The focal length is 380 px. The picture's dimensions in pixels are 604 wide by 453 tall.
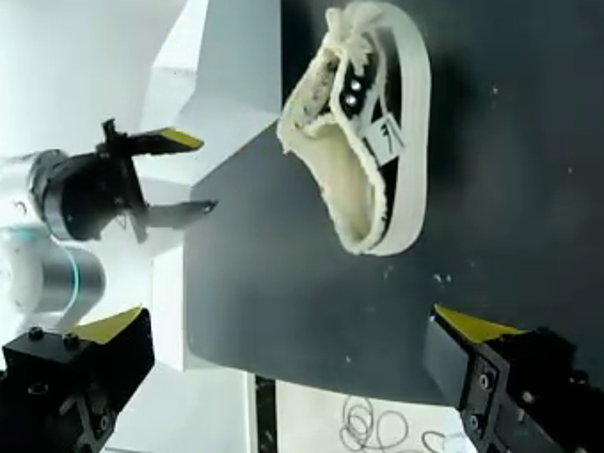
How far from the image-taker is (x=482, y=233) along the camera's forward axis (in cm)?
27.0

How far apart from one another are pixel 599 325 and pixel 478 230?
0.412 feet

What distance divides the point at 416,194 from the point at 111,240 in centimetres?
150.5

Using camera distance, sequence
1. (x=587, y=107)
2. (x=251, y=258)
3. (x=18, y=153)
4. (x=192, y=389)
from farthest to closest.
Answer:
(x=192, y=389) → (x=18, y=153) → (x=251, y=258) → (x=587, y=107)

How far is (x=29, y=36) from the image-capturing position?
1.280m

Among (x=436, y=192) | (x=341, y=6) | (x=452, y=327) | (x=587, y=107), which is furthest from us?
(x=341, y=6)

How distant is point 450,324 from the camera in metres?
0.096

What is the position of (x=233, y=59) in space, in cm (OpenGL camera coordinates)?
(-10.1, 24.4, -50.7)

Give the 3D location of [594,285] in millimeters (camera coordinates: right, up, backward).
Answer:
(193, -45, -192)

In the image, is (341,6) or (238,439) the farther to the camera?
(238,439)

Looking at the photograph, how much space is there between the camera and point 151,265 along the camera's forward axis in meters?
1.597

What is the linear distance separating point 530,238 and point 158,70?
2.820 ft

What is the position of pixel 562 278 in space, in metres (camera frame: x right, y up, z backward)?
(0.179, -0.041, -0.213)

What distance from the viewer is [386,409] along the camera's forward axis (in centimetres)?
123.0

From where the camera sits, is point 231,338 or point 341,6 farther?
point 231,338

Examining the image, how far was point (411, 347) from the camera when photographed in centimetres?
31.4

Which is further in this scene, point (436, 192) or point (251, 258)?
point (251, 258)

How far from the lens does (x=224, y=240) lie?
657mm

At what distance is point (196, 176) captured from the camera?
0.769 m

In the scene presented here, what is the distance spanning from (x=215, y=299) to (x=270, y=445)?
1492 mm

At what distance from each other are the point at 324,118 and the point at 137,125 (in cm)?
157.4

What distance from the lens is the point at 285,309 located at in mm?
480
